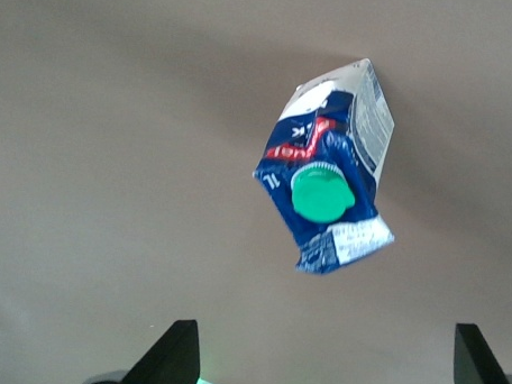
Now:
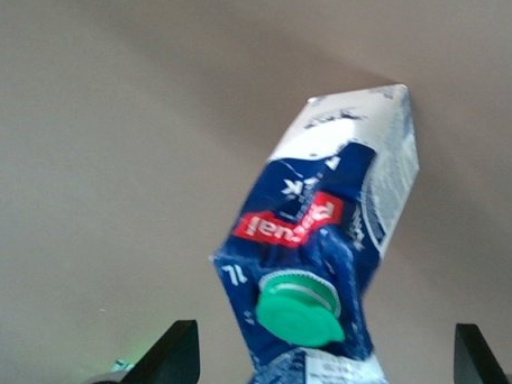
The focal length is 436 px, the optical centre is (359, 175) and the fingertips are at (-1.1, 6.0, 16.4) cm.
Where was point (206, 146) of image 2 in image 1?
[220, 147]
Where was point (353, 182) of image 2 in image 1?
[340, 110]
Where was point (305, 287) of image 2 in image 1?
[321, 172]
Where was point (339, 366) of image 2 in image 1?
[358, 233]
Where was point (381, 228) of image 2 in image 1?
[371, 161]
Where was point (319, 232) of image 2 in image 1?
[323, 137]
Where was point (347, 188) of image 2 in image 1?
[337, 114]
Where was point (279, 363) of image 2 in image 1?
[315, 243]
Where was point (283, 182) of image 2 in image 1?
[291, 130]
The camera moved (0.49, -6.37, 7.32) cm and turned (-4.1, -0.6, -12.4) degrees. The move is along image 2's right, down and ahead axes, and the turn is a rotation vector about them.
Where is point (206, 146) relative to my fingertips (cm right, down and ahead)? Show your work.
In image 1: (220, 147)
Lens distortion: small
With the camera's turn undone = (220, 147) rotated by (4.1, 0.6, 12.4) degrees = (236, 87)
Parallax in y = 87 − 146 = -59 px
Pixels from centre = 87 − 175 = -88 px
Depth = (focal length × move down − pixels from centre × move ahead) / parallax = (436 × (-6.37) − (-88) × 7.32) / (-59) = (-2777.32 − (-644.16)) / (-59) = -2133.16 / (-59) = 36.2 cm
Right of the camera ≈ -12.9 cm
Down from the camera ≈ -2.5 cm
Offset = (right, down, depth) − fingertips = (-12.9, -2.5, 36.2) − (-1.1, 6.0, 16.4) = (-11.8, -8.5, 19.8) cm
Between the fingers? no
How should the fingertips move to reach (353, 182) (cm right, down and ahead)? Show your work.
In image 1: (340, 110)
Lens distortion: small
With the camera's turn undone = (340, 110) rotated by (4.1, 0.6, 12.4) degrees = (362, 76)
Parallax in y = 76 − 182 = -106 px
Pixels from centre = 76 − 175 = -99 px
Depth = (focal length × move down − pixels from centre × move ahead) / parallax = (436 × (-6.37) − (-99) × 7.32) / (-106) = (-2777.32 − (-724.68)) / (-106) = -2052.64 / (-106) = 19.4 cm
Right of the camera = (x − centre x) × depth / focal length = (353 − 359) × 19.4 / 436 = -0.3 cm
Down from the camera = (y − centre y) × depth / focal length = (182 − 175) × 19.4 / 436 = 0.3 cm
Offset = (right, down, depth) − fingertips = (-0.3, 0.3, 19.4) − (-1.1, 6.0, 16.4) = (0.8, -5.7, 3.0) cm
Between the fingers? no
